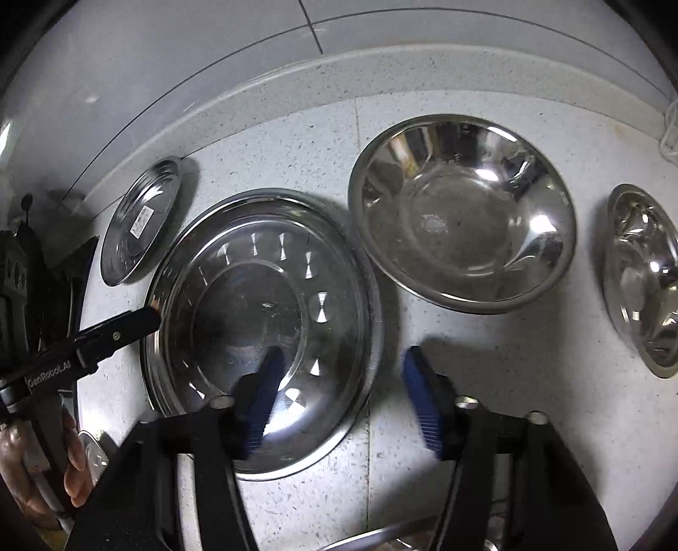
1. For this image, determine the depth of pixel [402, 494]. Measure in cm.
Pixel [402, 494] sits about 8.7 centimetres away.
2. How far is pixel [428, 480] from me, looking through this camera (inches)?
I'd say 3.4 inches.
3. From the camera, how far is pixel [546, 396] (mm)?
Its depth is about 82 millimetres.
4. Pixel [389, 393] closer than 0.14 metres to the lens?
Yes.
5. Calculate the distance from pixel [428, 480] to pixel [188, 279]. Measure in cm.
My estimate is 18.7 centimetres.
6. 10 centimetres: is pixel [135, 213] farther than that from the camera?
Yes.
